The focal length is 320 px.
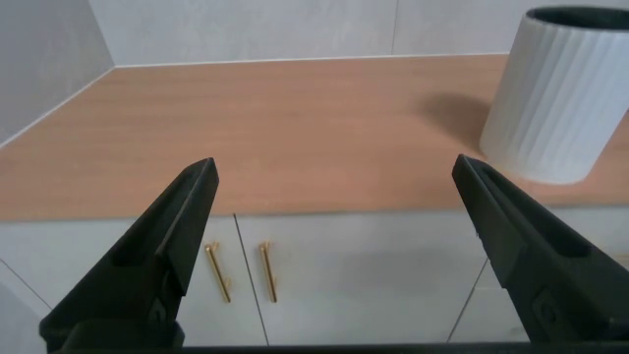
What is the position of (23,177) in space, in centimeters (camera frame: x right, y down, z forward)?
(-45.0, -0.8, 48.8)

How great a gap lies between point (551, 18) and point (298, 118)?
412 millimetres

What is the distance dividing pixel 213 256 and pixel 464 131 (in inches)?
18.70

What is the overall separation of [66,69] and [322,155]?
66.8 centimetres

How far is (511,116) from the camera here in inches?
17.02

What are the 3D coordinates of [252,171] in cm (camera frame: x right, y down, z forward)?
(-9.0, -1.6, 48.2)

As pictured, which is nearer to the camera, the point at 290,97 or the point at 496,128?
the point at 496,128

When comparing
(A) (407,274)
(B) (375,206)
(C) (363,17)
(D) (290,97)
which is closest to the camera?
(B) (375,206)

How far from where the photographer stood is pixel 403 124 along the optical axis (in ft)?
1.927

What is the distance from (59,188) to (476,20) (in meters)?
1.023

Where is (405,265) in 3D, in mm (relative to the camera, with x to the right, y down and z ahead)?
(159, 141, 540)

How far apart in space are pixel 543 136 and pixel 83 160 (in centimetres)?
69.4

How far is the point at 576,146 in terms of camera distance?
0.410 meters

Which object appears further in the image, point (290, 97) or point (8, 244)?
point (290, 97)

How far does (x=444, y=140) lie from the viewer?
0.539 m

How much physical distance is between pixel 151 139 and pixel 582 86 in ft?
2.102

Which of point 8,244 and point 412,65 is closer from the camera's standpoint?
point 8,244

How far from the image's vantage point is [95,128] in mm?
609

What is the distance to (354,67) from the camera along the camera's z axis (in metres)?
0.852

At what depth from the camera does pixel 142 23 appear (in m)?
0.840

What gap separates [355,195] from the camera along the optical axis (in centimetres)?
43.3

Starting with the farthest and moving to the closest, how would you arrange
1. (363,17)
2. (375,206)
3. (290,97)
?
(363,17) → (290,97) → (375,206)

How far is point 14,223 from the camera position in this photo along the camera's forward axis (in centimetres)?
44.3
